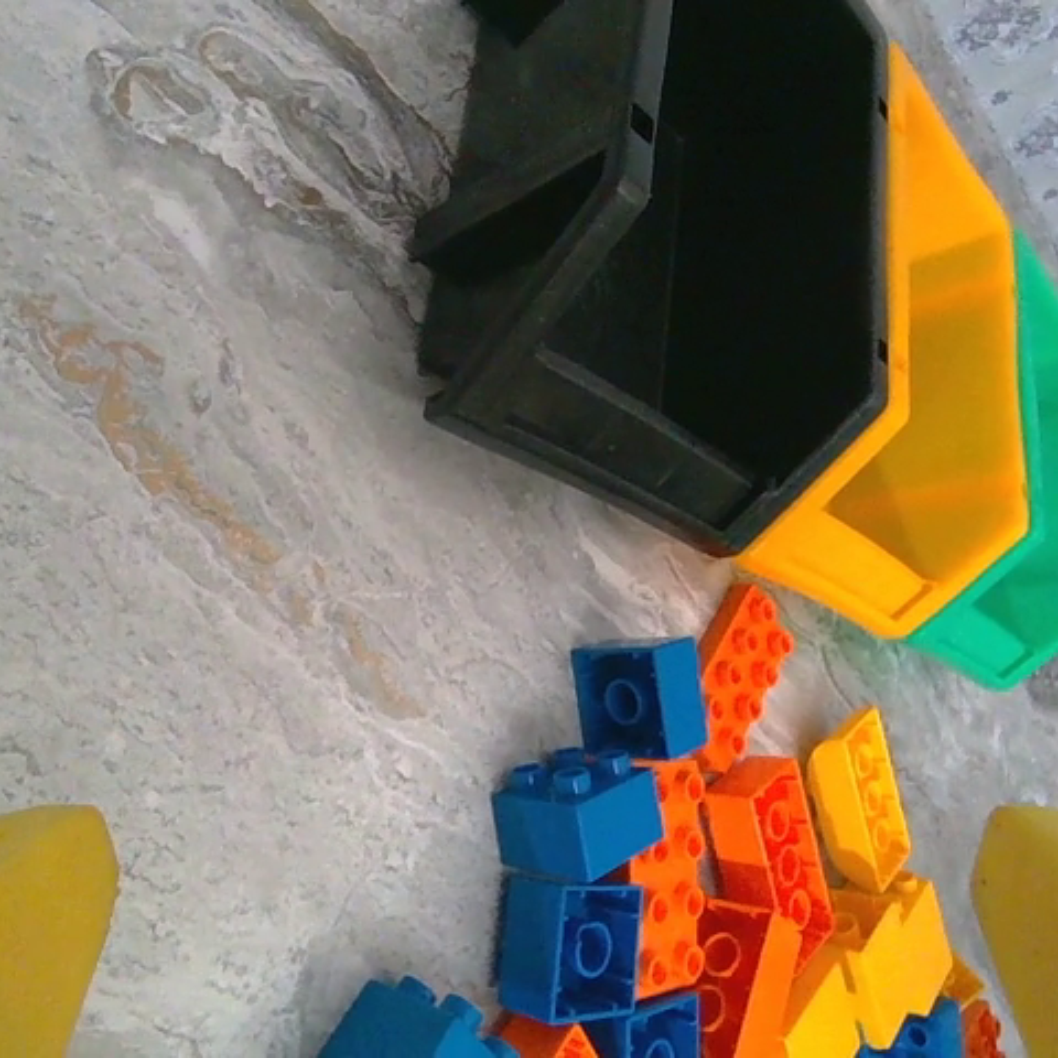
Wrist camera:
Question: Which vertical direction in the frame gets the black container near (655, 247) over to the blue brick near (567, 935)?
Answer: down

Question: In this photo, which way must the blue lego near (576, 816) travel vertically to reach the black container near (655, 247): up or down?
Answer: up

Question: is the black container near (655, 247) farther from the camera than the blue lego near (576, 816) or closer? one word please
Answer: farther

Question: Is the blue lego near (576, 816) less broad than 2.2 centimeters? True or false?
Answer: false

